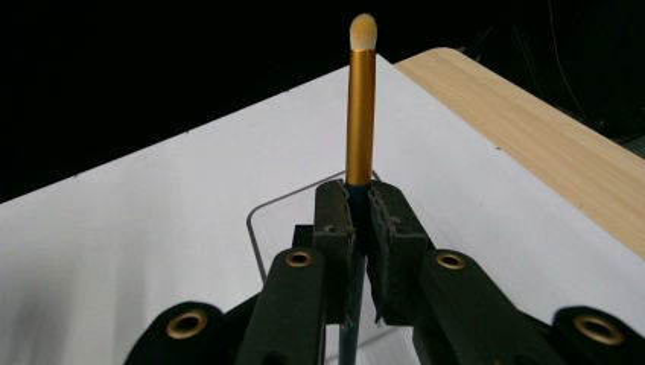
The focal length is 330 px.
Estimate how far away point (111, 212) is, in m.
0.313
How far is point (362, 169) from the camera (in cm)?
9.3
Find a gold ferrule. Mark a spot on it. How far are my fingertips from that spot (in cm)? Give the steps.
Where the fingertips would meet: at (348, 202), depth ~ 11.2 cm
Gold ferrule: at (361, 57), depth ~ 8.5 cm
Forward = object depth - fingertip depth = 8.5 - 11.2 = -2.7 cm
Right of the fingertips ~ 0.1 cm
Down from the fingertips ~ -3.9 cm
Total distance = sqrt(forward**2 + right**2 + down**2) = sqrt((-2.7)**2 + 0.1**2 + (-3.9)**2) = 4.7 cm
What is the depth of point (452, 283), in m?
0.061
